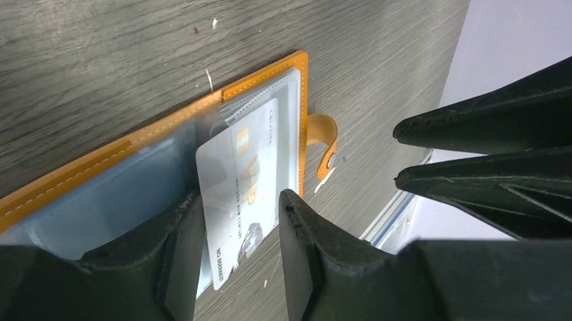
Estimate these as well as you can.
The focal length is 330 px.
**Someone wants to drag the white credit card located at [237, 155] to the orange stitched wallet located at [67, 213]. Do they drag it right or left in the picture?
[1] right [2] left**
[2]

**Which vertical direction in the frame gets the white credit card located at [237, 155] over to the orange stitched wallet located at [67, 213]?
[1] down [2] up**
[1]

